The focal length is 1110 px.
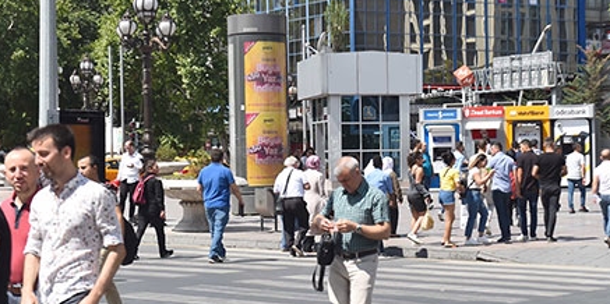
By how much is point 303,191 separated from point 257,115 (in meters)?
7.69

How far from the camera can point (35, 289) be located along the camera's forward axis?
6.01m

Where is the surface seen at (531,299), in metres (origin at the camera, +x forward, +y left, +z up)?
(12.09, -2.49, -1.62)

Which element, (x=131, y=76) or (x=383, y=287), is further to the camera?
(x=131, y=76)

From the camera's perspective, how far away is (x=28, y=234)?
617cm

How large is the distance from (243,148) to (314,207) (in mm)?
8460

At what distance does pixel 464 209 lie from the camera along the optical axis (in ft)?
66.8

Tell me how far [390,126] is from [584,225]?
988 cm

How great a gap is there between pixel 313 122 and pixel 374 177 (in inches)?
643

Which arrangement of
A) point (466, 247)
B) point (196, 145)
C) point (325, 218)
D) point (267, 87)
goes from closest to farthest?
point (325, 218)
point (466, 247)
point (267, 87)
point (196, 145)

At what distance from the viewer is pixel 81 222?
19.0 ft

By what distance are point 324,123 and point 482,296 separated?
21.4 meters

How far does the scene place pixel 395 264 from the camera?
17308 mm

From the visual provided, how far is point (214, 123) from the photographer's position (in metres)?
61.4

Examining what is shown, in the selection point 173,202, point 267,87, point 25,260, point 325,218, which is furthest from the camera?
point 173,202

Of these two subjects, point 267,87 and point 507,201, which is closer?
point 507,201

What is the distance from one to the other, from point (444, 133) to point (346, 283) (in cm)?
2999

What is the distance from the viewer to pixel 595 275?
1498 cm

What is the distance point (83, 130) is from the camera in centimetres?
1551

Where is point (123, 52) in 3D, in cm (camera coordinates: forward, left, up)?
(6421, 1034, 569)

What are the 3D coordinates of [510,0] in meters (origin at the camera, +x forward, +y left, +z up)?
(76.39, -14.18, 10.48)

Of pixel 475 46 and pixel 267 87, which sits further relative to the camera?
pixel 475 46

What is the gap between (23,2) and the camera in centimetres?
6317
